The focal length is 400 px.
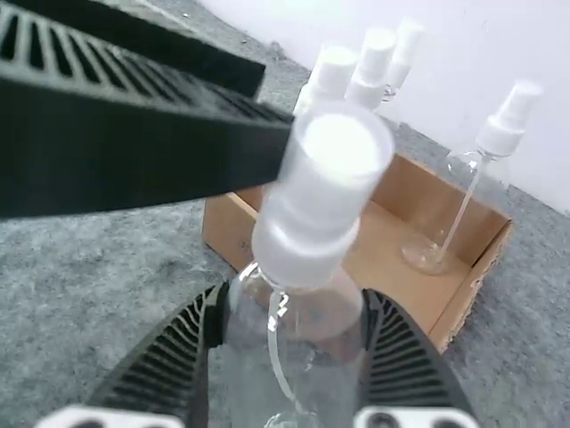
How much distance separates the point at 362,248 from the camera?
31.2 cm

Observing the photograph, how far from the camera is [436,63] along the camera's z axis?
1.486 ft

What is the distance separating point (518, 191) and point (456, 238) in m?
0.196

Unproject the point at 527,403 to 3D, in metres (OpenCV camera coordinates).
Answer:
(0.143, 0.115, 0.245)

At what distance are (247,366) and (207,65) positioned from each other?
0.084 metres

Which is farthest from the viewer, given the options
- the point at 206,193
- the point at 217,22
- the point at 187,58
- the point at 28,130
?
the point at 217,22

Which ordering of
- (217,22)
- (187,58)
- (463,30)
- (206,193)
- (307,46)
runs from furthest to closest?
(217,22) → (307,46) → (463,30) → (187,58) → (206,193)

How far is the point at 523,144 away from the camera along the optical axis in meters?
0.429

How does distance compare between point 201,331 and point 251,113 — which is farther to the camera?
point 201,331

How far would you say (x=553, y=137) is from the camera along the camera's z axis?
40.8 cm

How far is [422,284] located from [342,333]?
0.675 ft

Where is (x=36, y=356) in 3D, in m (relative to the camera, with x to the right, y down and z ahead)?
(-0.128, 0.070, 0.200)

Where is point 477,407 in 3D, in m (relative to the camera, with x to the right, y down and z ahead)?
(0.108, 0.113, 0.235)

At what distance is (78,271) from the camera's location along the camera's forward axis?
0.241 metres

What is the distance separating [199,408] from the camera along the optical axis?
0.087 m

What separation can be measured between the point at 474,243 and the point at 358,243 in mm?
93

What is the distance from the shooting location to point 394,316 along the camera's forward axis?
11.0cm

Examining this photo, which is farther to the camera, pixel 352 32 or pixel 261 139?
pixel 352 32

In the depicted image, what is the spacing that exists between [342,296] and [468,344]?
19.8cm

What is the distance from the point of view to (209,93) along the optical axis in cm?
7.2

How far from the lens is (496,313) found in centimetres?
29.5

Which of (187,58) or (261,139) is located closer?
(261,139)

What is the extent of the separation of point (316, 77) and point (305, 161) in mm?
120
